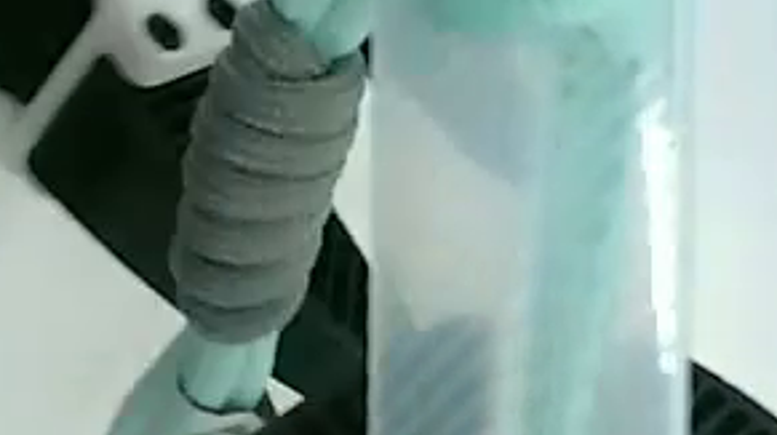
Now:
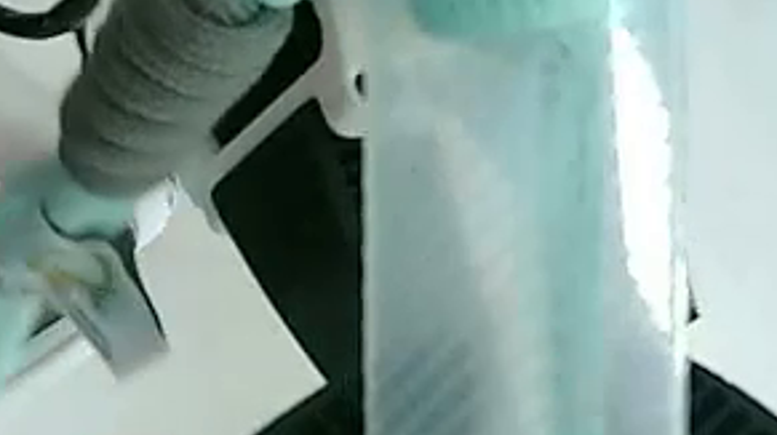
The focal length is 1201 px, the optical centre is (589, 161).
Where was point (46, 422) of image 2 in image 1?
out of view
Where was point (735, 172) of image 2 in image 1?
out of view
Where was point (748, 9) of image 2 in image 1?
out of view
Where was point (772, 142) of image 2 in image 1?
out of view
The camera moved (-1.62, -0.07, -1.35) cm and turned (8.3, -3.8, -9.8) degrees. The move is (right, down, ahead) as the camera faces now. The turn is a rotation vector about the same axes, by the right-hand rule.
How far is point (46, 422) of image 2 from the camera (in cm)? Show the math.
In image 1: out of view, so can't triangulate
Depth ≈ 36.2 cm
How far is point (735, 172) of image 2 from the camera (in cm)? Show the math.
In image 1: out of view, so can't triangulate
Depth ≈ 63.4 cm
